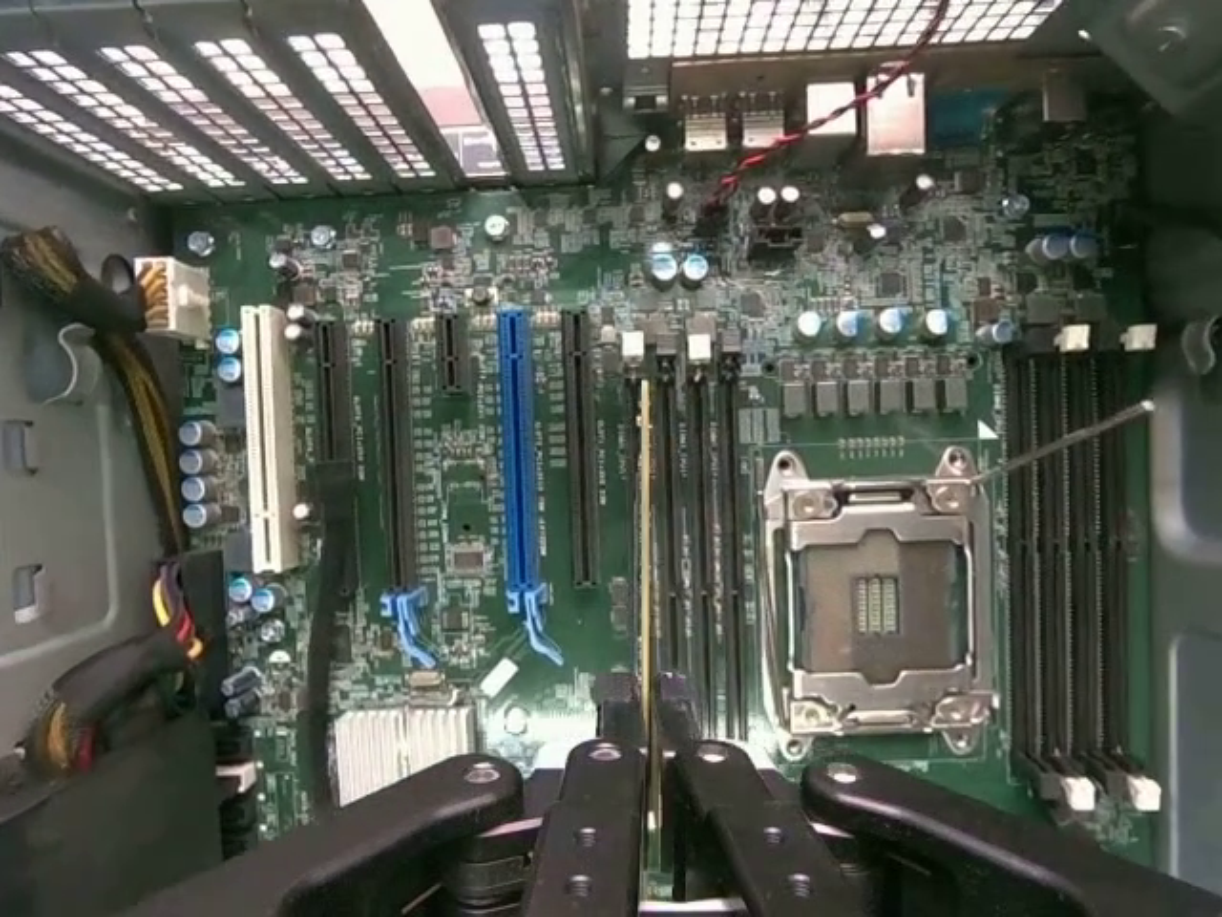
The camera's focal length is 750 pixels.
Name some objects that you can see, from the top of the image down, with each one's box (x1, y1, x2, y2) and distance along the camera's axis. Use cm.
green computer motherboard: [176, 103, 1153, 862]; 25.4 cm
black cable bundle: [0, 227, 187, 554]; 18.6 cm
white PCI slot: [241, 306, 300, 573]; 24.1 cm
blue PCIe slot: [496, 308, 563, 665]; 24.1 cm
black PCIe slot: [561, 311, 600, 586]; 24.7 cm
black RAM slot: [435, 313, 472, 394]; 24.5 cm
black PCIe slot: [378, 319, 418, 588]; 24.6 cm
black PCIe slot: [315, 321, 353, 462]; 24.7 cm
black PCIe slot: [716, 352, 747, 739]; 25.1 cm
black PCIe slot: [655, 353, 687, 672]; 25.0 cm
black PCIe slot: [1096, 355, 1130, 760]; 24.6 cm
black RAM slot: [1065, 357, 1104, 768]; 24.6 cm
black PCIe slot: [1006, 359, 1043, 774]; 24.9 cm
black PCIe slot: [1035, 359, 1071, 770]; 24.6 cm
black PCIe slot: [685, 367, 716, 736]; 24.9 cm
silver CPU socket: [762, 447, 997, 755]; 25.0 cm
blue PCIe slot: [380, 586, 437, 669]; 24.1 cm

